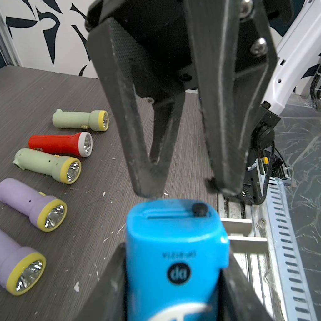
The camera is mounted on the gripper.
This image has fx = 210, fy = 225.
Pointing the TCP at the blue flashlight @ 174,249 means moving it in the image up.
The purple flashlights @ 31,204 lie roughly 0.31 meters from the fingertips.
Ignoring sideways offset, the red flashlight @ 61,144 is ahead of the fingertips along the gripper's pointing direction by 0.30 meters.
